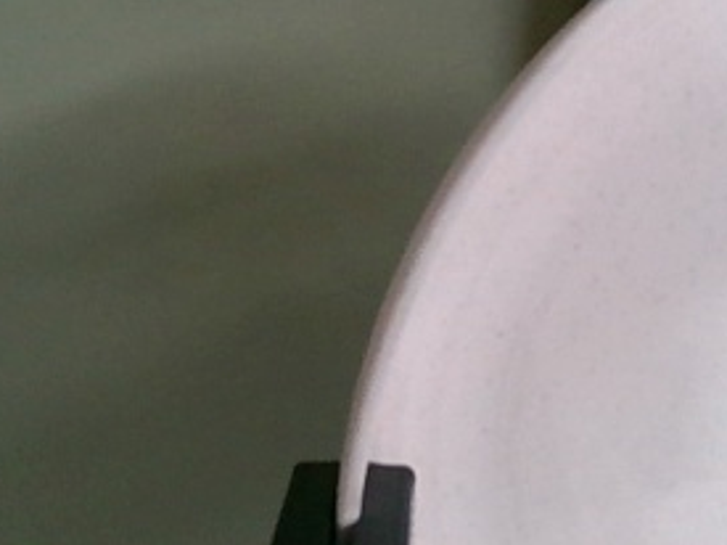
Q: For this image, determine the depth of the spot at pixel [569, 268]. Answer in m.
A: 0.174 m from the camera.
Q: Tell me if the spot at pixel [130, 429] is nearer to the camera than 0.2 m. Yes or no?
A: No.
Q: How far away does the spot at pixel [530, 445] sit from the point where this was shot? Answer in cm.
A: I'd say 18.4 cm.
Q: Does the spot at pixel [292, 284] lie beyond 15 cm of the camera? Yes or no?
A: Yes.
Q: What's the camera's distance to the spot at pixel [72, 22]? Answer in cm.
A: Somewhere near 28.0 cm.
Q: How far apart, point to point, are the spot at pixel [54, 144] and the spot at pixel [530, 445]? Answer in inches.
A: Best guess: 6.7 in.
